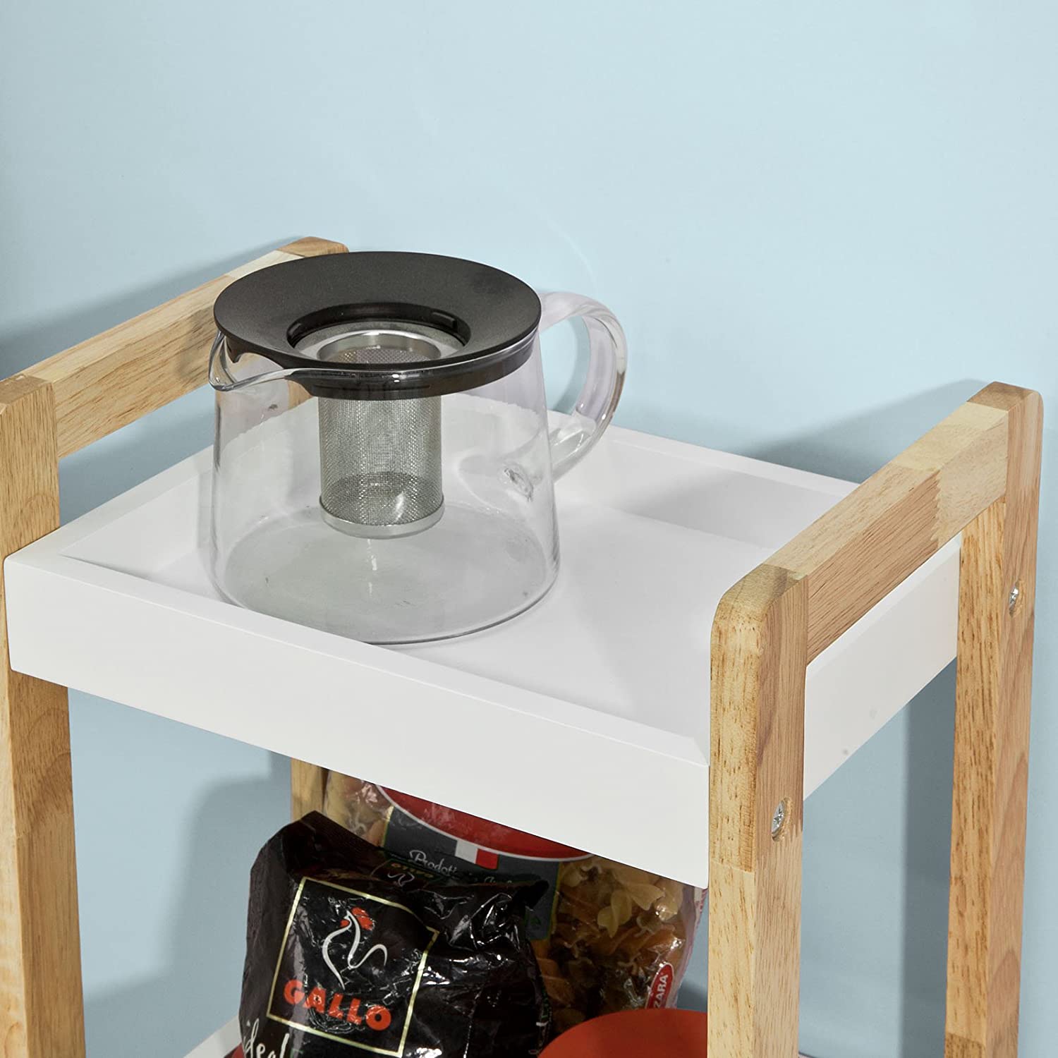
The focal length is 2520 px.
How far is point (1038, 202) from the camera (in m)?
1.039
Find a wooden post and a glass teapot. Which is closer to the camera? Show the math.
Wooden post: pixel (755, 815), depth ~ 88.8 cm
Glass teapot: pixel (393, 444), depth ~ 104.9 cm
Comparison: 88.8 < 104.9
Closer: wooden post
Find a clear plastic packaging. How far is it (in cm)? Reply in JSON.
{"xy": [575, 912], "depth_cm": 116.0}
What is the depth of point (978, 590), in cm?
103.9
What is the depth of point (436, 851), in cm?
118.1
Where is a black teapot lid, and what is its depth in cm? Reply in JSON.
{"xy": [382, 302], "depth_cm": 105.1}
